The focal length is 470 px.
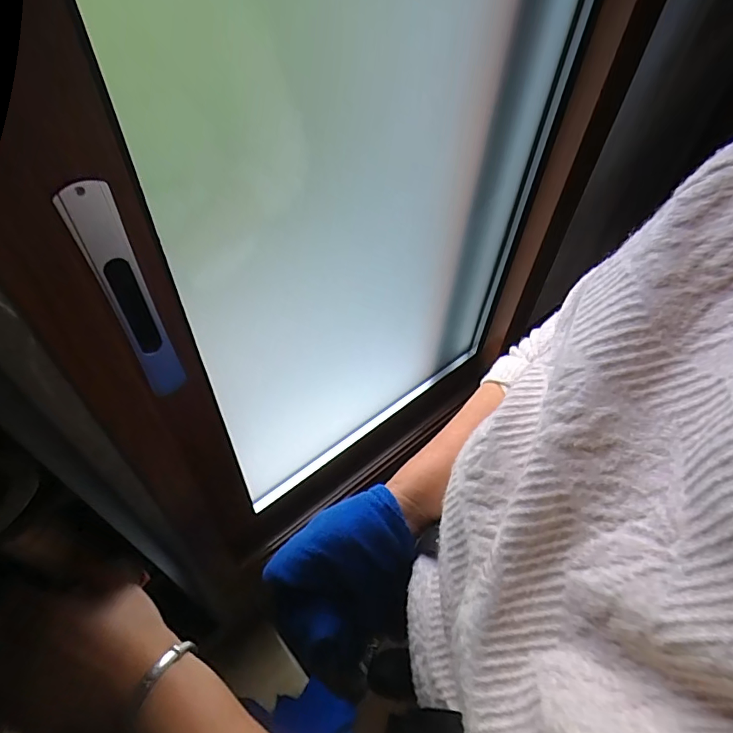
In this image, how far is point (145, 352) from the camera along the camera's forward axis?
14.87 inches

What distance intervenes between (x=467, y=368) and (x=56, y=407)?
2.610ft

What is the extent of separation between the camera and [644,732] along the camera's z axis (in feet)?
0.48

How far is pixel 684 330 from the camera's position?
18.8 centimetres

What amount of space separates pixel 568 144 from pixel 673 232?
62.3 cm

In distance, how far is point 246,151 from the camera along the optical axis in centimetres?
59.5

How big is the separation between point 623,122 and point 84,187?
0.72m

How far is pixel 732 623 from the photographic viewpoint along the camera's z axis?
0.13m

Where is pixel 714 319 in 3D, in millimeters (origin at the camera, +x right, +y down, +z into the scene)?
(136, -18, 183)

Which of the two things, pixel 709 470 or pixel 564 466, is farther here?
pixel 564 466

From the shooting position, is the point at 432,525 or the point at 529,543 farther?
the point at 432,525

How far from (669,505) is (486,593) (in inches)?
3.18

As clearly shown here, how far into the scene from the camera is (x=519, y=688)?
0.18 meters

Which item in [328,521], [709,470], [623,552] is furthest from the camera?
[328,521]

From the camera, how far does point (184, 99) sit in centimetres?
54.7

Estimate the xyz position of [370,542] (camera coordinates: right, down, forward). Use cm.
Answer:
(0.3, 14.0, 37.3)

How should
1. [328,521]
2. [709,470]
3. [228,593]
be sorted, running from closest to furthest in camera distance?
1. [709,470]
2. [328,521]
3. [228,593]

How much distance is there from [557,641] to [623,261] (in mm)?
163

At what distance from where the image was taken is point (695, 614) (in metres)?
0.14

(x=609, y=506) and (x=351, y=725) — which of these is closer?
(x=609, y=506)

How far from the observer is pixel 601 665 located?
172 mm

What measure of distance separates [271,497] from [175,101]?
1.878ft

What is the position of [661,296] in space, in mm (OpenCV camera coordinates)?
(120, -28, 190)
